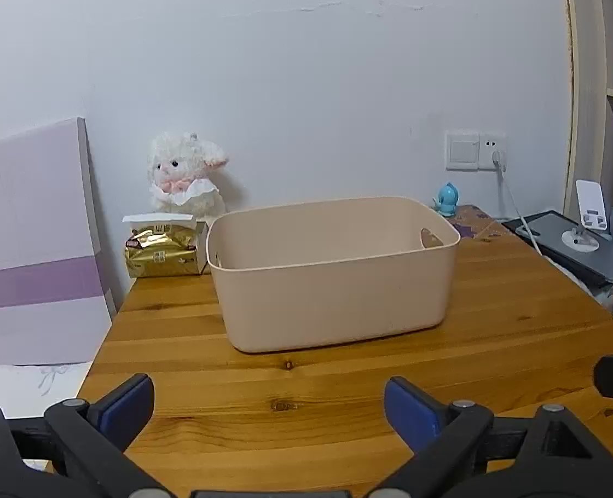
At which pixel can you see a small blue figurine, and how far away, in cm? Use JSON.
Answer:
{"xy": [448, 198], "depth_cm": 82.8}

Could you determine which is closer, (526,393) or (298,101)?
(526,393)

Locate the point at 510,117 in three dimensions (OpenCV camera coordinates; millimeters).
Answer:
(487, -316, 853)

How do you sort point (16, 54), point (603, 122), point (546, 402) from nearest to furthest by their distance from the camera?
point (546, 402) < point (16, 54) < point (603, 122)

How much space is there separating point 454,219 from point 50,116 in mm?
886

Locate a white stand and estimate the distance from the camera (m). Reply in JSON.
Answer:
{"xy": [578, 244], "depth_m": 0.762}

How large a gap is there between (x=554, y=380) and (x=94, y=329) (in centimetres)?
84.2

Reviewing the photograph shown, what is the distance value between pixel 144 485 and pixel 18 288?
2.986ft

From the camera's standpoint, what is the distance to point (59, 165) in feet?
2.31

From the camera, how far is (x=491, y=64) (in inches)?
31.41

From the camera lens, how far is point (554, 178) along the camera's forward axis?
927mm

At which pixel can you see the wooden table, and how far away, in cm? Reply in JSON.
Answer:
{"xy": [325, 397], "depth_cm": 38.8}

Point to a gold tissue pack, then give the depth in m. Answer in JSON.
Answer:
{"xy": [163, 254], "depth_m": 0.639}

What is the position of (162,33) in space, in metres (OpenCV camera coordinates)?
(-0.274, -0.435, 0.694)

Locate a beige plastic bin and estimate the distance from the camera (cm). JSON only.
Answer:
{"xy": [333, 276], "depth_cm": 40.5}

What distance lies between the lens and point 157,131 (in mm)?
773

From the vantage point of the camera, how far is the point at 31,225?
2.350ft

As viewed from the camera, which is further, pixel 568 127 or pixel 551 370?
pixel 568 127

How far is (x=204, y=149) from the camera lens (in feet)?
2.39

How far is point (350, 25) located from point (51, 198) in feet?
2.29

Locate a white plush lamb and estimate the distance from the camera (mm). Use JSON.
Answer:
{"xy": [185, 180], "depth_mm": 714}

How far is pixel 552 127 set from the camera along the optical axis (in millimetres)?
872

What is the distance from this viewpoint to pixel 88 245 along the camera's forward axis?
0.74 m
